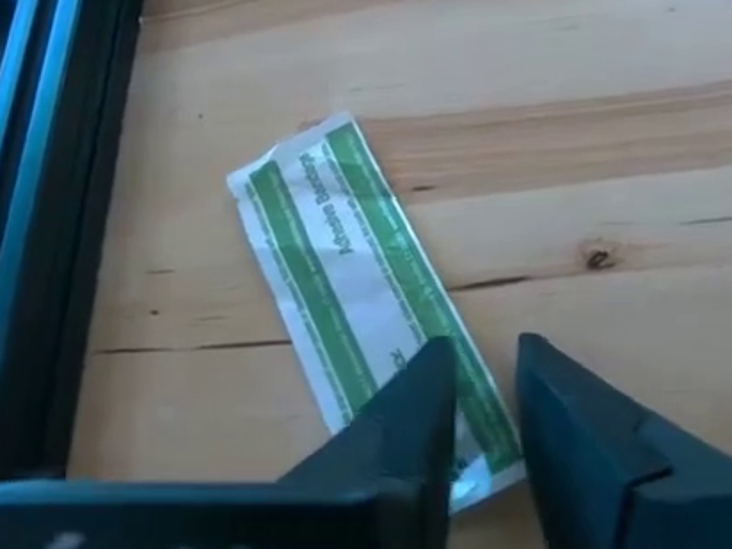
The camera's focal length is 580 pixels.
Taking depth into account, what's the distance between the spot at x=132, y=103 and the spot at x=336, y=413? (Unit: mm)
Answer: I'd say 96 millimeters.
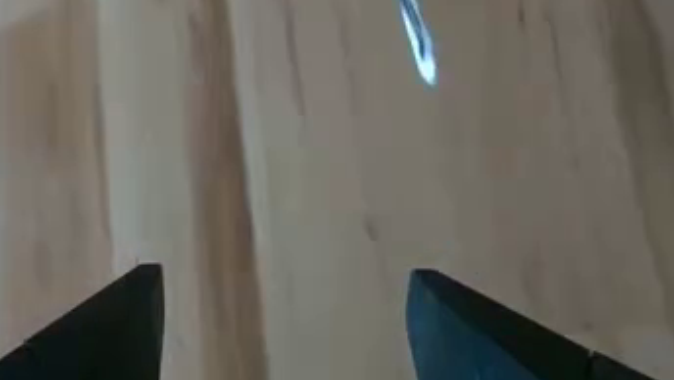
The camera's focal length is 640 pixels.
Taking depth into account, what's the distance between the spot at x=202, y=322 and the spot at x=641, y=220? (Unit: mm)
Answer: I'd say 104 millimeters.
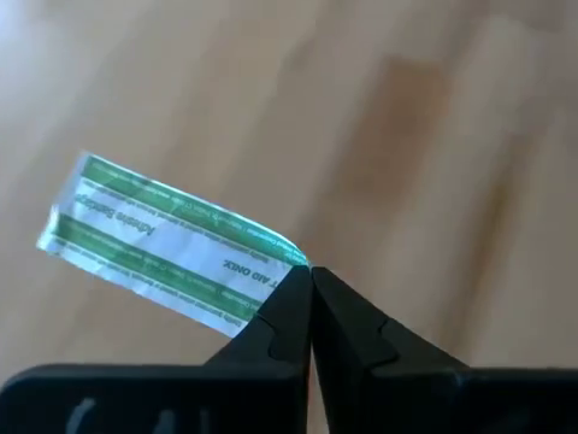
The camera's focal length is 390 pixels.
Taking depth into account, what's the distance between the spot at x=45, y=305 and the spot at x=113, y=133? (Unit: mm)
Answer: I'd say 87 millimeters.
